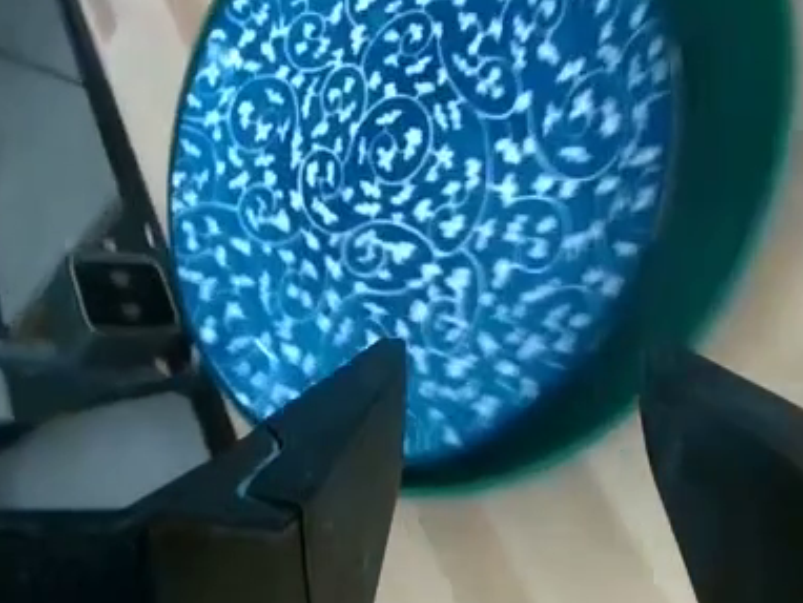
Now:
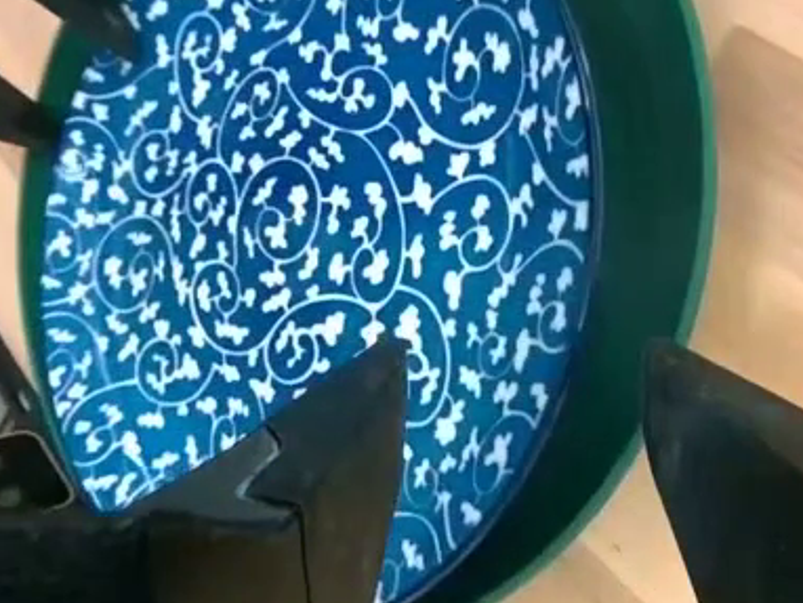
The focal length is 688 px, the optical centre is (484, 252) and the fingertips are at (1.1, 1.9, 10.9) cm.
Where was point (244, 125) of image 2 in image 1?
[391, 51]
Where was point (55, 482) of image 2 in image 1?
[166, 310]
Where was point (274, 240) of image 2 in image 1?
[382, 160]
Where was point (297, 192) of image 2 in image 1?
[414, 133]
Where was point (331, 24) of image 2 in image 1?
[492, 7]
